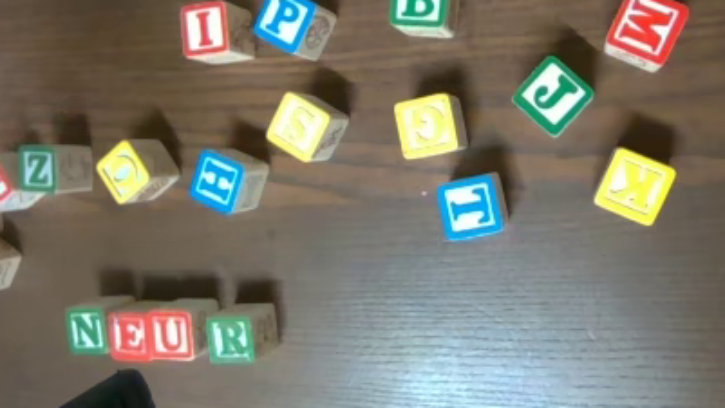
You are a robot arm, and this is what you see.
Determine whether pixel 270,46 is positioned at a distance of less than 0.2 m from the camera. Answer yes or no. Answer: no
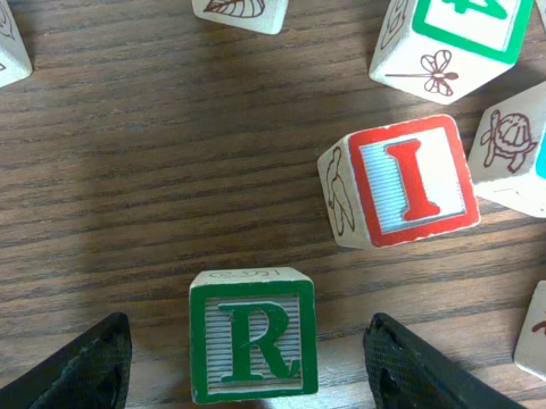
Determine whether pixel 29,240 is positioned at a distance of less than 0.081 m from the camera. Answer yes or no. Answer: no
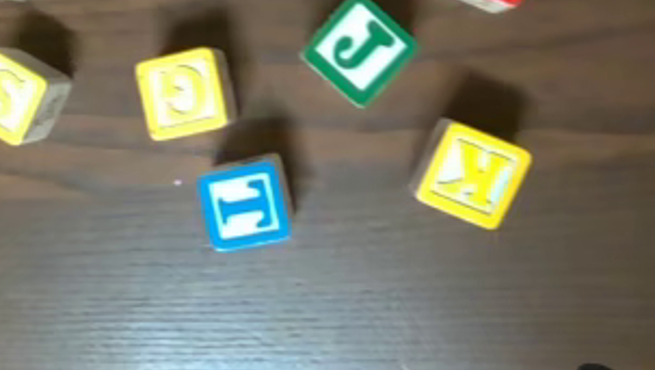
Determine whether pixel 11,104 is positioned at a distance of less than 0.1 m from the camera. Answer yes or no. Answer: no
